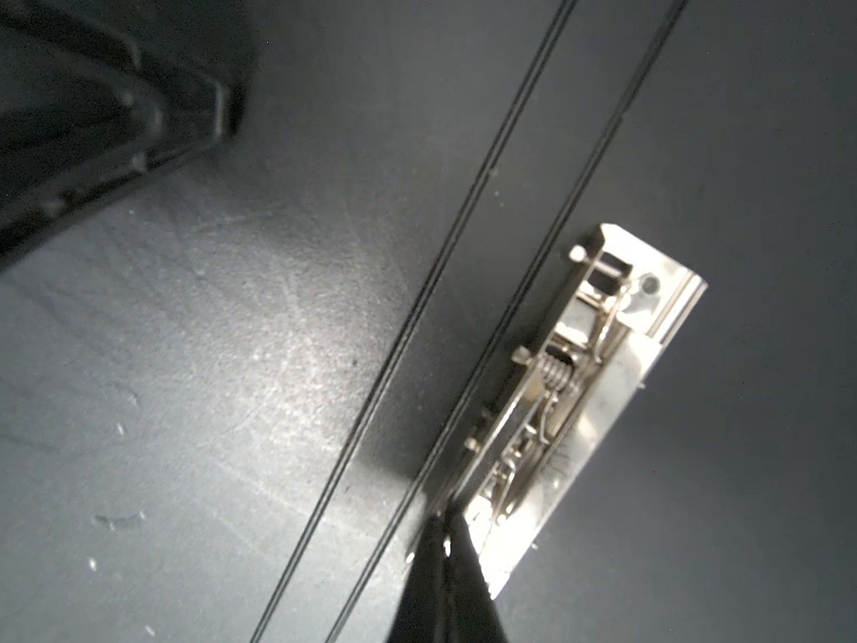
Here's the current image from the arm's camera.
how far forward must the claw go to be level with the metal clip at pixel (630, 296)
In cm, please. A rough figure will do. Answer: Approx. 2 cm.
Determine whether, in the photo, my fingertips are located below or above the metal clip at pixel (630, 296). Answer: Below.
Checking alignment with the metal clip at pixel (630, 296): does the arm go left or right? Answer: Right.
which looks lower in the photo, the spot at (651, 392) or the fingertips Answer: The fingertips.
